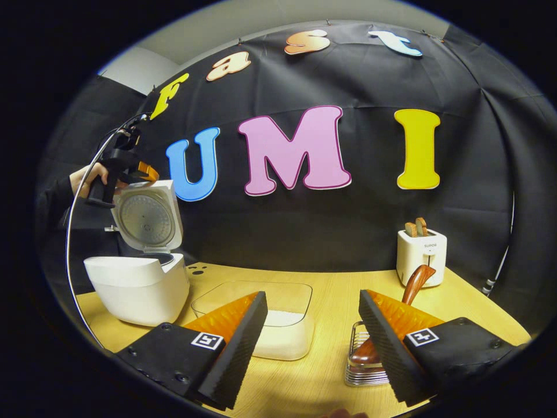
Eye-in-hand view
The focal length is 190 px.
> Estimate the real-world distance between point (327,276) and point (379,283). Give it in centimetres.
Approx. 19.8 cm
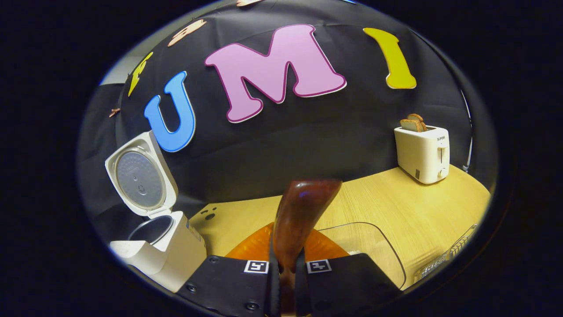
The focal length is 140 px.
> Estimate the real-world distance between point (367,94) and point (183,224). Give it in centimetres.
Approx. 61.1 cm
